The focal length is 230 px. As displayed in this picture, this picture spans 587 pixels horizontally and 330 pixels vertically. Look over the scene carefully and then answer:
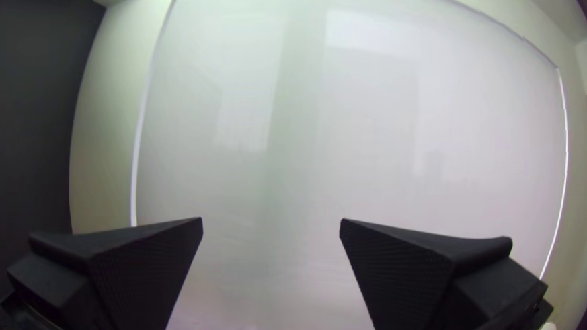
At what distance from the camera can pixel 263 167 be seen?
2.106ft

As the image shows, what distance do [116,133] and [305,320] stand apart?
97.4 cm

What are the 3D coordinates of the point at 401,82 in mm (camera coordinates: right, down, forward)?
(318, -238, 595)

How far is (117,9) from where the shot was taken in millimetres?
738

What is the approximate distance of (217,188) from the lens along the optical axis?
656 mm

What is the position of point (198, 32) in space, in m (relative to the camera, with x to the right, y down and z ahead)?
(-0.323, -0.471, 0.671)

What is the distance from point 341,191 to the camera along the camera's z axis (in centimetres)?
61.8

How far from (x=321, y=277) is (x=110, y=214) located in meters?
0.847

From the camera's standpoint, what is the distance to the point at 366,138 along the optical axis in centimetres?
61.0

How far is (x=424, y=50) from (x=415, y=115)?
0.226m

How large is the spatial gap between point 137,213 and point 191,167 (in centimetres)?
30.7

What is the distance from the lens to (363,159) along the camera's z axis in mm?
611

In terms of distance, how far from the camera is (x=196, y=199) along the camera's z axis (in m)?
0.664

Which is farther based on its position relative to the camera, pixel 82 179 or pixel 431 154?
pixel 82 179

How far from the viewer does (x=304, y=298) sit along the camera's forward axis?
24.64 inches

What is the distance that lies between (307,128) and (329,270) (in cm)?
41.1

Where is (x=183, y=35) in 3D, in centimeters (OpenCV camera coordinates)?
(-38.7, -47.7, 67.9)

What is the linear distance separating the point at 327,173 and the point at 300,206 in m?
0.118

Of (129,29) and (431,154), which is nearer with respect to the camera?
(431,154)

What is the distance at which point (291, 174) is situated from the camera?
2.077 ft
